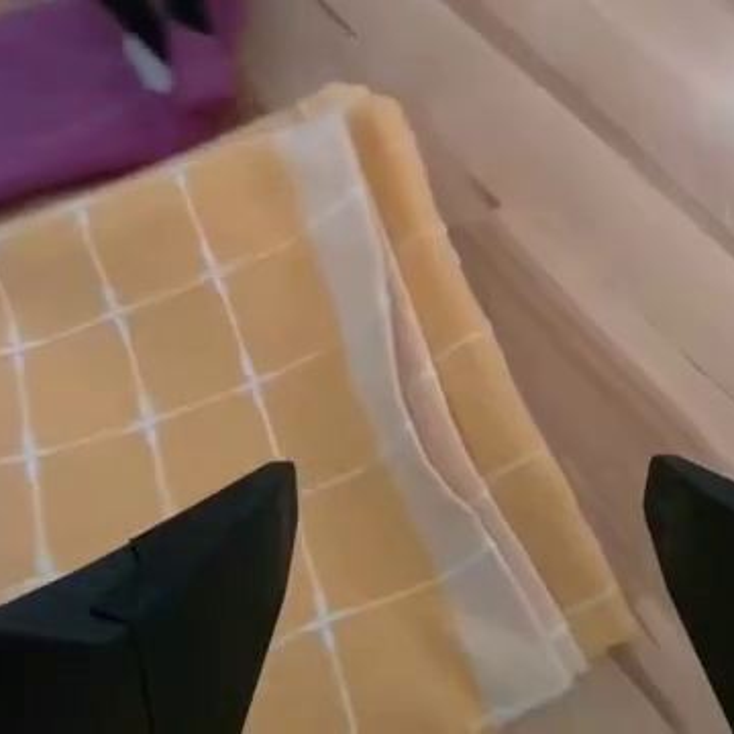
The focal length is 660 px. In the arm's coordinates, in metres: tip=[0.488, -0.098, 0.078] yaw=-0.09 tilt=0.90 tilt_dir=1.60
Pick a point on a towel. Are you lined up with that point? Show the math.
Towel: pixel (465, 592)
Spot straight below the gripper: (504, 590)
Error right in the image: about -0.010 m
Error up in the image: about 0.000 m
Image right, in the arm's axes = (cos(yaw), sin(yaw)) = (cos(-0.09), sin(-0.09)) = (0.996, -0.090)
Image up, in the arm's axes = (-sin(yaw), cos(yaw)) = (0.090, 0.996)
Move = error right * image right + error up * image up = -0.010 * (0.996, -0.090) + 0.000 * (0.090, 0.996) = (-0.010, 0.001) m
Goal = tip + move = (0.488, -0.098) + (-0.010, 0.001) = (0.478, -0.097) m
Length of the move = sqrt((-0.010)^2 + 0.001^2) = 0.010 m
Lined up (within 0.02 m)? 0.010 < 0.02, so yes
